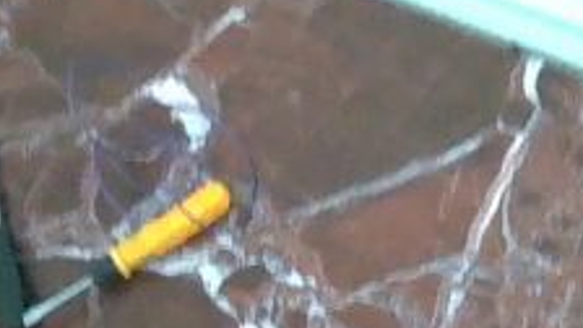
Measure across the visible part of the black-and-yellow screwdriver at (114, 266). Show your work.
Real span ≈ 13.2 cm
Endpoints: (27, 325), (229, 190)
Span in pixels = √((229 − 27)² + (325 − 190)²) = 243 px
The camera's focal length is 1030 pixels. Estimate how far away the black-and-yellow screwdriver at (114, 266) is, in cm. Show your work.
Distance from the camera = focal length × real span ÷ span in pixels = 1030 × 13.2 ÷ 243 = 56.0 cm
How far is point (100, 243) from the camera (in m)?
0.583
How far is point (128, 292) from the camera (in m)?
0.563
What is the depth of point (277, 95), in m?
0.597
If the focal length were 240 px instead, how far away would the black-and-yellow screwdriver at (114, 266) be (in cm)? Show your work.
Distance from the camera = focal length × real span ÷ span in pixels = 240 × 13.2 ÷ 243 = 13.0 cm
